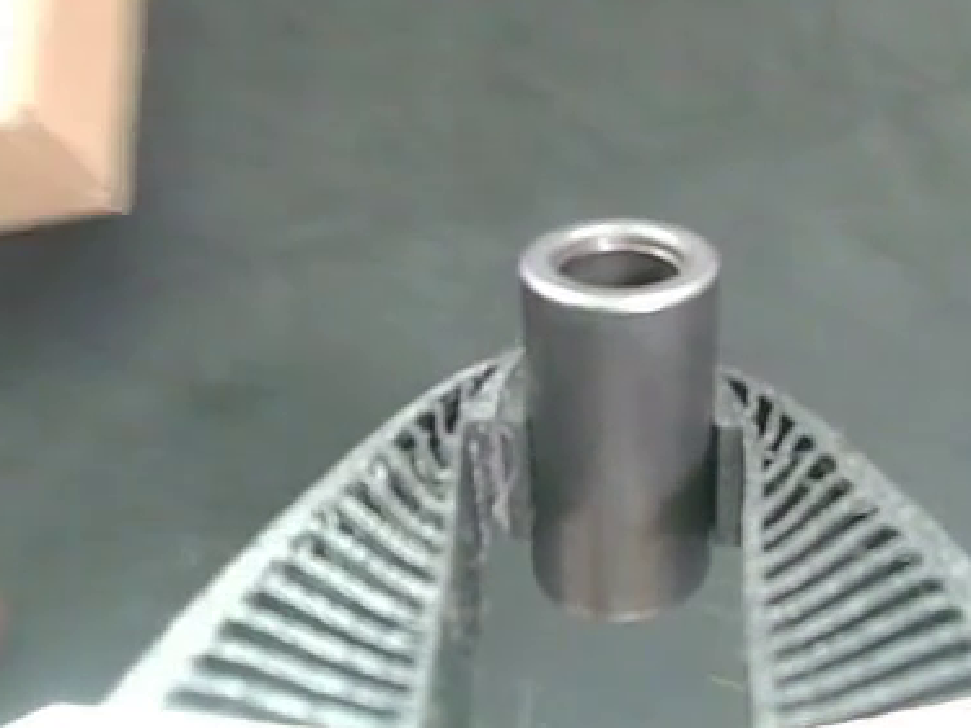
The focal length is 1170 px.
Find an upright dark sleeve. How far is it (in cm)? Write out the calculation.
Location: (620, 343)
Edges: (618, 218), (618, 617)
Apparent size = 617 - 218 = 399 px
True size ≈ 4.1 cm
Depth = focal length × true size / apparent size = 1170 × 4.1 / 399 = 12.0 cm
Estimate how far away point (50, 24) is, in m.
0.24
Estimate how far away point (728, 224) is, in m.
0.24
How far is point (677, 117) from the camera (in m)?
0.26
